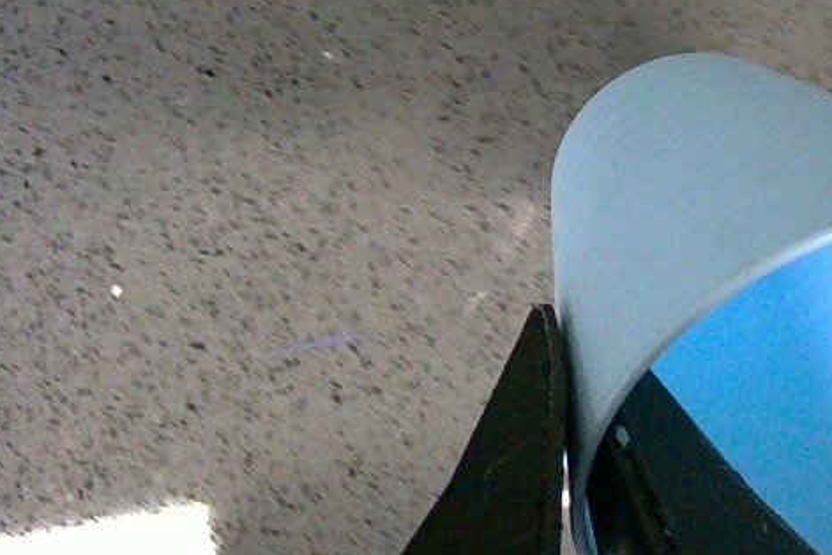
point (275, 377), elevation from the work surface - 0 inches
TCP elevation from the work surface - 4 inches
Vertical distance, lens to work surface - 8 inches
